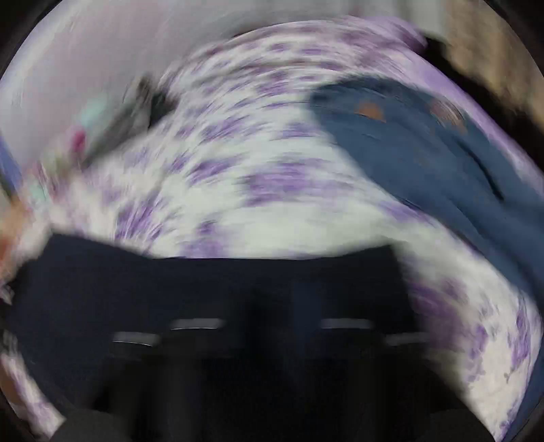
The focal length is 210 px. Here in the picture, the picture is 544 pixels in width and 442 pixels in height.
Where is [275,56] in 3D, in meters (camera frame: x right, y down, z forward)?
(0.006, -0.435, 0.389)

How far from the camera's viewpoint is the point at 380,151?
0.169m

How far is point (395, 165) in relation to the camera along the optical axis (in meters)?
0.158

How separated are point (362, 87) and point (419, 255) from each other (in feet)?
0.774

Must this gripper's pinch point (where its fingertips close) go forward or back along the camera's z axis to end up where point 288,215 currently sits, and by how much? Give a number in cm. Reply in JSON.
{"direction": "forward", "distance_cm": 3.2}

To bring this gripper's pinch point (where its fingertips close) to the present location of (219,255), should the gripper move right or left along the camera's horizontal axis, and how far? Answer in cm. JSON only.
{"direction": "left", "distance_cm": 4.1}

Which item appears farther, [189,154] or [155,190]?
[189,154]

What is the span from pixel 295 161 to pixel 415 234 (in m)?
0.131

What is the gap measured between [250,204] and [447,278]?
0.539 feet

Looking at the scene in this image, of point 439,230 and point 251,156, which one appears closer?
point 439,230

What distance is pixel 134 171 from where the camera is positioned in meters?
0.270

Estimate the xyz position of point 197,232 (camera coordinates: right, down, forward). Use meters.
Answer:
(-0.064, 0.001, 0.169)

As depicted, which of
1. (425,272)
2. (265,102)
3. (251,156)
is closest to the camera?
(425,272)

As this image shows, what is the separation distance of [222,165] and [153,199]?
0.091 metres

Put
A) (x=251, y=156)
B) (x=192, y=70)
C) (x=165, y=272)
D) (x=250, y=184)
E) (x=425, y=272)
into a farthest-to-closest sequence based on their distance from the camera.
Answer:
1. (x=192, y=70)
2. (x=251, y=156)
3. (x=250, y=184)
4. (x=165, y=272)
5. (x=425, y=272)

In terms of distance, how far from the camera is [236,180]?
20.0 cm

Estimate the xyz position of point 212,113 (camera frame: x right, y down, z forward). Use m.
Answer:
(-0.113, -0.220, 0.335)

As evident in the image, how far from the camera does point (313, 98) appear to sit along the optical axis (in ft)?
0.784

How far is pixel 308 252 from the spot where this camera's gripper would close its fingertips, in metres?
0.033

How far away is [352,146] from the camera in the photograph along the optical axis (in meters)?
0.183

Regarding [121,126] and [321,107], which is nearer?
[321,107]

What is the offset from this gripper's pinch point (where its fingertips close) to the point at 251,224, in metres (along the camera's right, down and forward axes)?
(-0.018, -0.042, 0.034)

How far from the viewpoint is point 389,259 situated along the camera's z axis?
0.401 ft

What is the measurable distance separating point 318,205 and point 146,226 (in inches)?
6.68

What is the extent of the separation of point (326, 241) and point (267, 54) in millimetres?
522

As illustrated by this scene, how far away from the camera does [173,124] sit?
35.0cm

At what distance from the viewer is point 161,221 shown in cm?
18.9
